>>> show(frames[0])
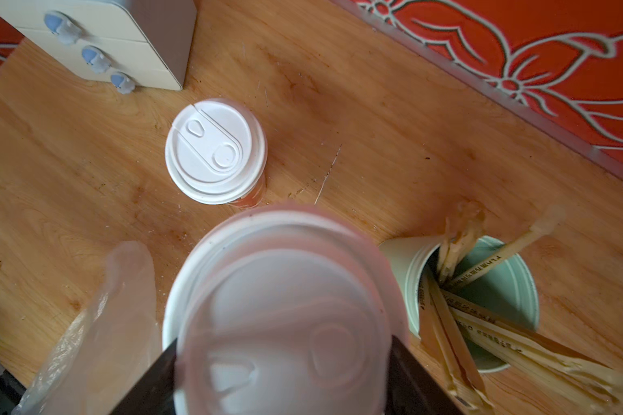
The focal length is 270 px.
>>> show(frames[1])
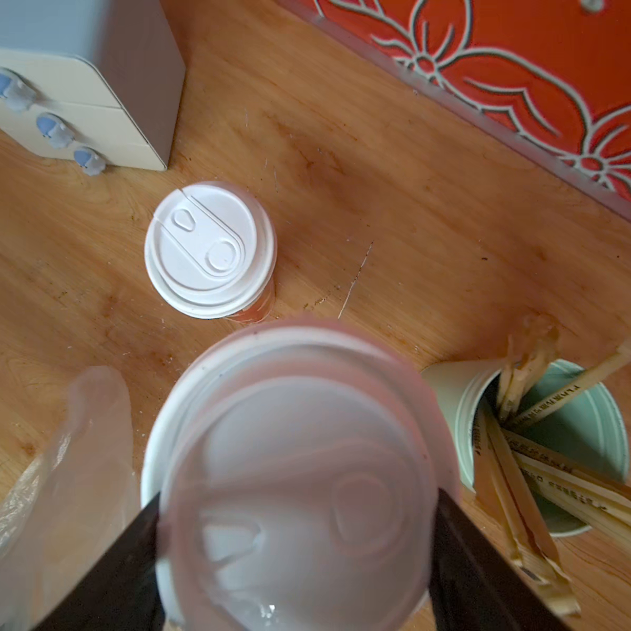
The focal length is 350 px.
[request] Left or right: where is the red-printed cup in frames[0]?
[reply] Left.
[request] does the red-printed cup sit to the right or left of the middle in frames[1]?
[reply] Left.
